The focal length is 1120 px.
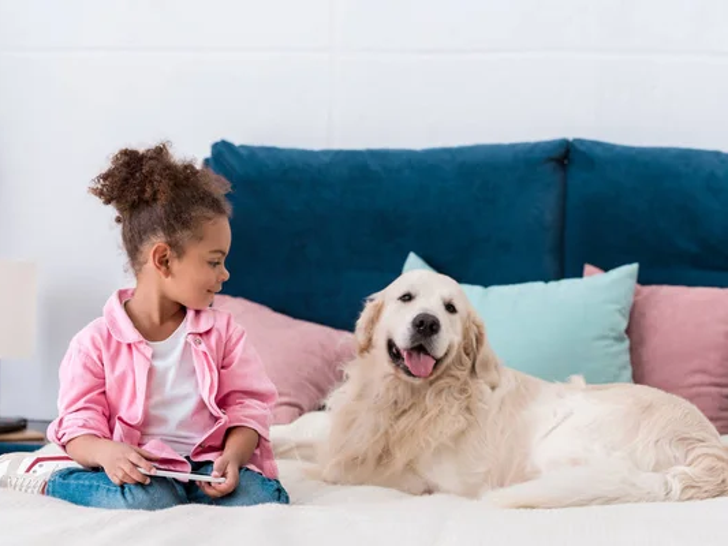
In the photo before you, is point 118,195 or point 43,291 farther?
point 43,291

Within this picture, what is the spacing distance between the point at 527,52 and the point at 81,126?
1.55m

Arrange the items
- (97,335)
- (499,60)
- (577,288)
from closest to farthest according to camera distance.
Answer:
(97,335) < (577,288) < (499,60)

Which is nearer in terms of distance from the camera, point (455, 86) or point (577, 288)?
point (577, 288)

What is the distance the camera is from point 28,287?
141 inches

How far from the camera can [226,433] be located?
7.22ft

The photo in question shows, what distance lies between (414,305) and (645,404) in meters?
0.53

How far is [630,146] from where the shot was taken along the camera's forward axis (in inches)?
134

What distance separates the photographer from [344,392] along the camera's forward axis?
2607 mm

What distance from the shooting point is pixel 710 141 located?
11.8 ft

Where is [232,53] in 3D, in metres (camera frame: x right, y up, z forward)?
(-0.45, 0.75, 3.81)

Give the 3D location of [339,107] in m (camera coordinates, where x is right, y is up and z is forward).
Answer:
(-0.08, 0.55, 3.76)

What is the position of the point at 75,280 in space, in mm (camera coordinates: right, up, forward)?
(-1006, -26, 3912)

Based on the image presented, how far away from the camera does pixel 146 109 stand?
386 cm

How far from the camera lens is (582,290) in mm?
3019

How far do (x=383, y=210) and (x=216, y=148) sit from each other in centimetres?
57

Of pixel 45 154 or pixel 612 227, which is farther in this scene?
pixel 45 154

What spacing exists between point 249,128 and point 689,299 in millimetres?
1579

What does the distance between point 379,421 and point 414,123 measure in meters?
1.50

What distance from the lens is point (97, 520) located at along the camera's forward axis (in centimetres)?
164

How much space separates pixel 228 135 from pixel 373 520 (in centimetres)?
234

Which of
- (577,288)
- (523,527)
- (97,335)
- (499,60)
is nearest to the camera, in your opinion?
(523,527)

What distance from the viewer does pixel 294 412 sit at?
2959 mm
